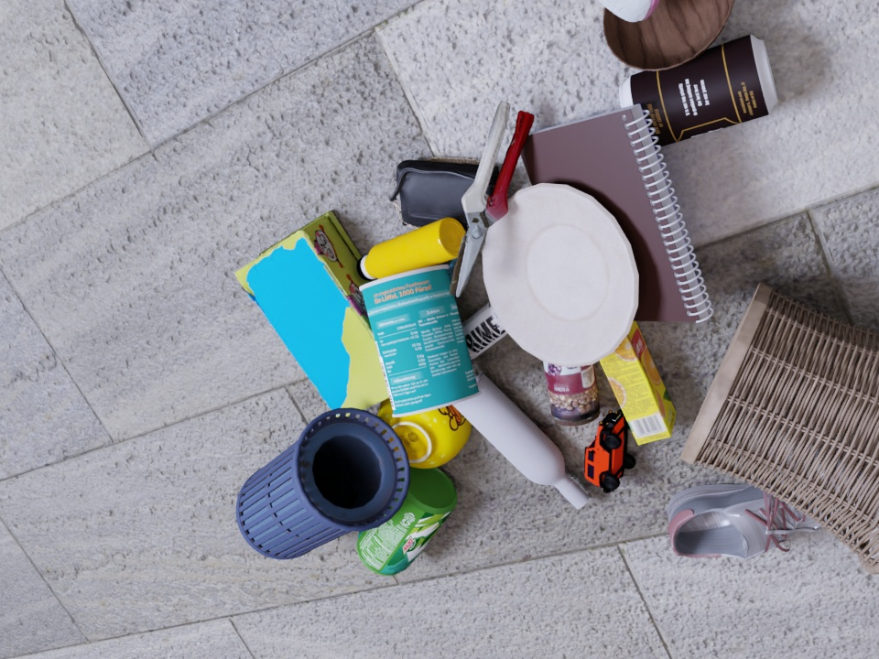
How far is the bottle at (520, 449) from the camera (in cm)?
99.4
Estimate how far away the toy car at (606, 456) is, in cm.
96.1
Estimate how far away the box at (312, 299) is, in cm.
98.7
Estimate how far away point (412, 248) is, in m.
0.894
